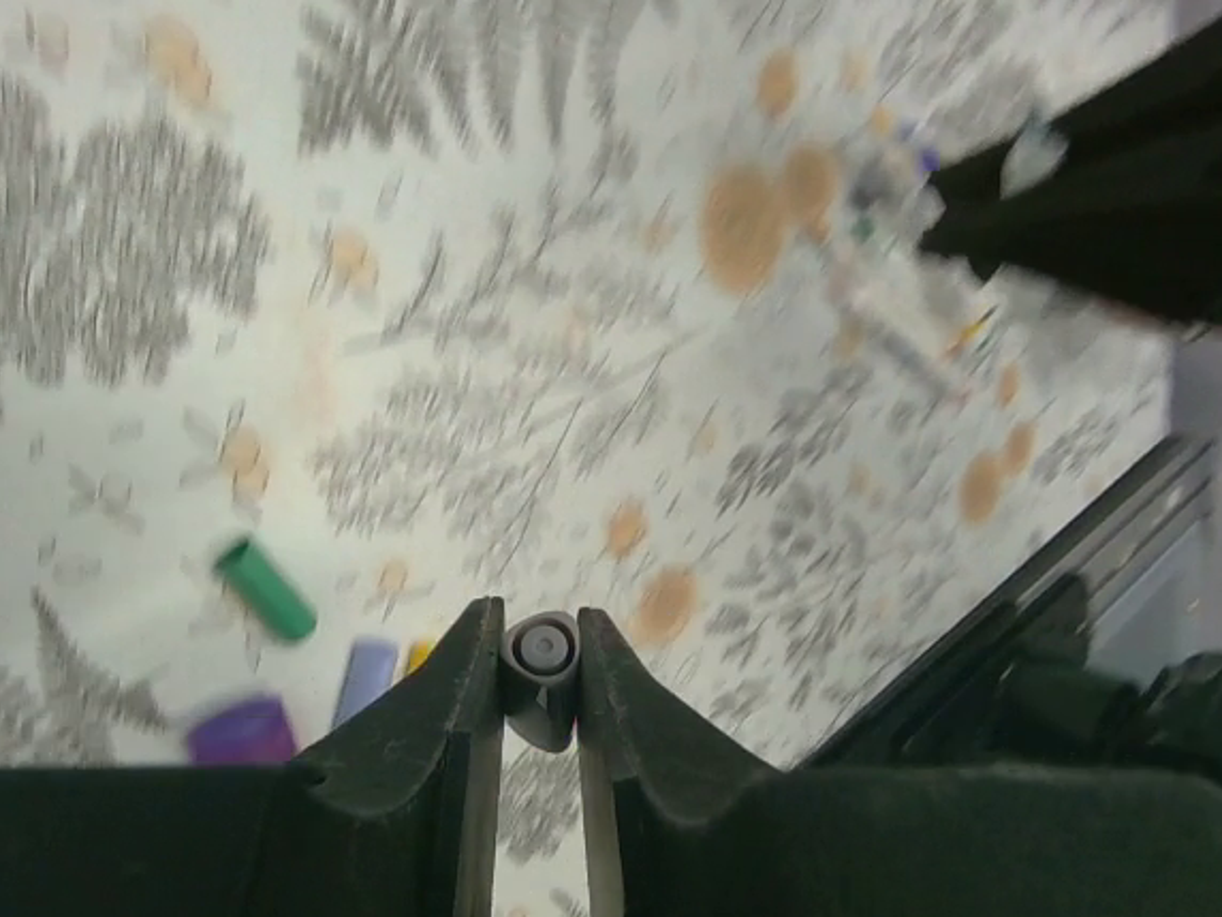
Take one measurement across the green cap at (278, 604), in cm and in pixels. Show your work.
Real size ~ 3.2 cm
Edge pixels: (229, 550), (307, 636)
Size in pixels = sqrt((307 - 229)**2 + (636 - 550)**2) = 116 px
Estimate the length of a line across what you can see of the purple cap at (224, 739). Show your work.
Real size ~ 2.6 cm
Edge pixels: (188, 749), (289, 724)
Size in pixels = sqrt((289 - 188)**2 + (749 - 724)**2) = 104 px
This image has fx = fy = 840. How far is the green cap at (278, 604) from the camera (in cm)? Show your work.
Distance = focal length * real size / size in pixels = 840 * 3.2 / 116 = 23.2 cm
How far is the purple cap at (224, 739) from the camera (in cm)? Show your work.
Distance = focal length * real size / size in pixels = 840 * 2.6 / 104 = 21.0 cm
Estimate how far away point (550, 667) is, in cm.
12.0
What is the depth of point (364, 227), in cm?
22.7
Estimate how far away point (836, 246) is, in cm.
33.6
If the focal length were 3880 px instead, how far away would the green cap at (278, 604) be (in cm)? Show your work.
Distance = focal length * real size / size in pixels = 3880 * 3.2 / 116 = 107.0 cm
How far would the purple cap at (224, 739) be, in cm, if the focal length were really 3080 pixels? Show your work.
Distance = focal length * real size / size in pixels = 3080 * 2.6 / 104 = 77.0 cm
